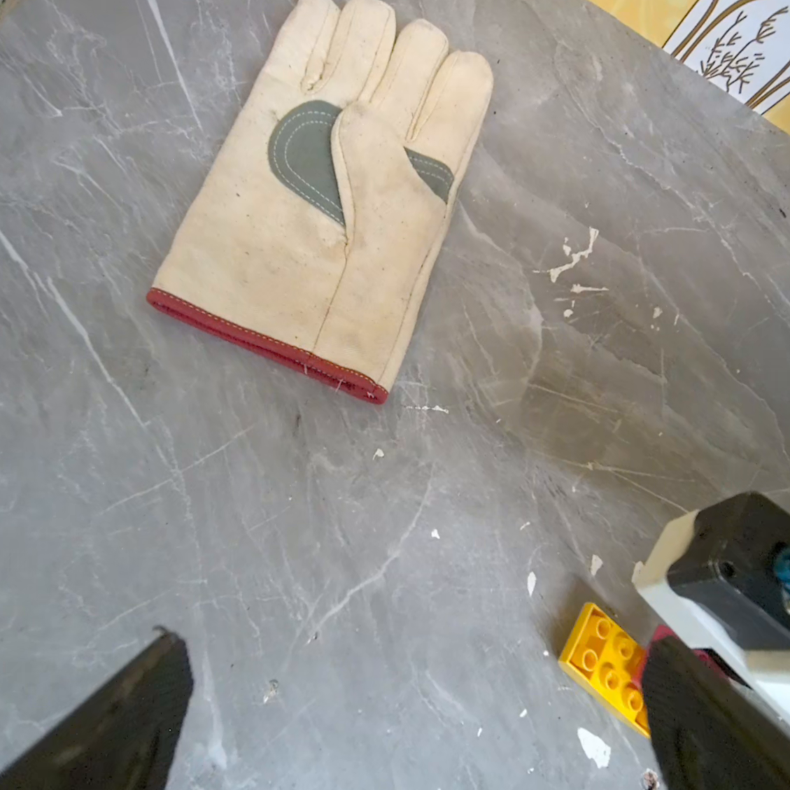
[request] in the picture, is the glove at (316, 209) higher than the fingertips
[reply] yes
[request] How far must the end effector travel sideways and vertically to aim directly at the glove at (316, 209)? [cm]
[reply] left: 5.3 and up: 5.6
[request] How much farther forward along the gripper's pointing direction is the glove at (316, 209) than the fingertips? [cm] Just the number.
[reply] 22.0
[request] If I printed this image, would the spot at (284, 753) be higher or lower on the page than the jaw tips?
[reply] lower
